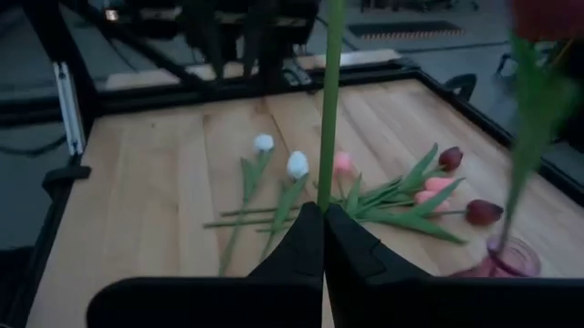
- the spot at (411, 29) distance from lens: 347 centimetres
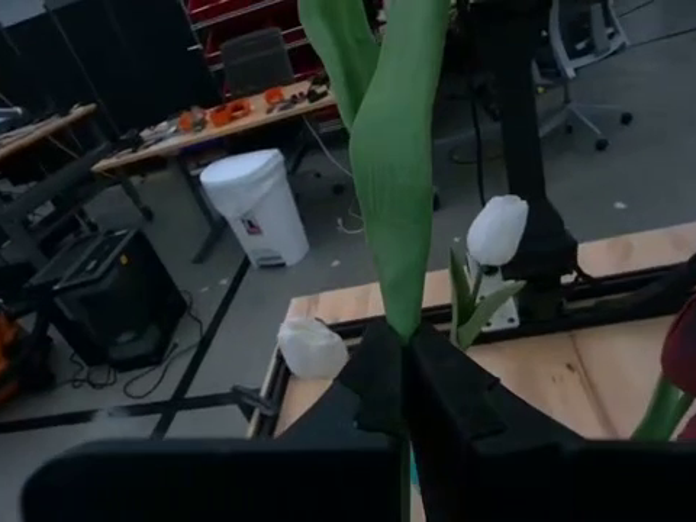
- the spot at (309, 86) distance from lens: 279 centimetres
